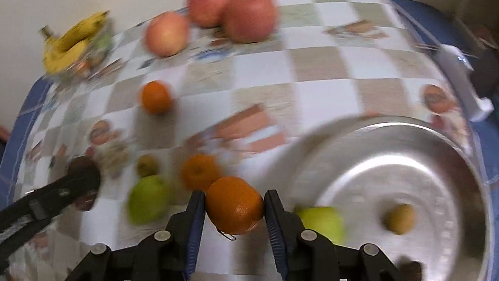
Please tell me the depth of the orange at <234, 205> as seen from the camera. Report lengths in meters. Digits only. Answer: 0.109
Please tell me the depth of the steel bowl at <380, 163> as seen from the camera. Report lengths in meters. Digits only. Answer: 0.160
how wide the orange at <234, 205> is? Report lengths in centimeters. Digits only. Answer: 3.4
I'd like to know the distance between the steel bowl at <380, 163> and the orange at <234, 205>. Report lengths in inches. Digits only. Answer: 5.7
